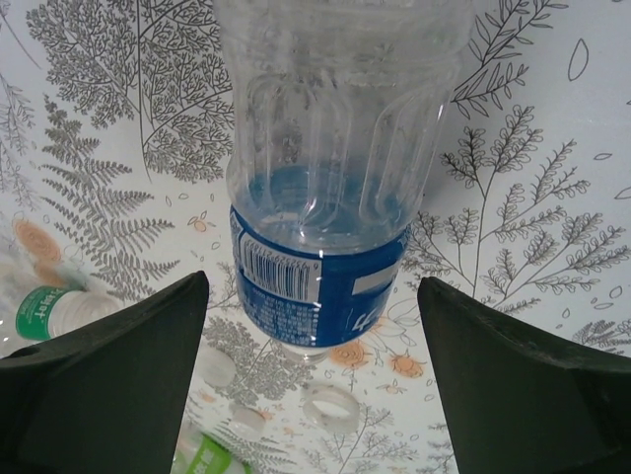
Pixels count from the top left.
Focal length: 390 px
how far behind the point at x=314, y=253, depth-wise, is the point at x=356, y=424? Approx. 17.3 cm.
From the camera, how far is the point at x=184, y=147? Approx. 18.6 cm.
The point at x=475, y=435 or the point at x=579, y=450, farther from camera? The point at x=475, y=435.
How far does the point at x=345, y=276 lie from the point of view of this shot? Approx. 12.2 cm.
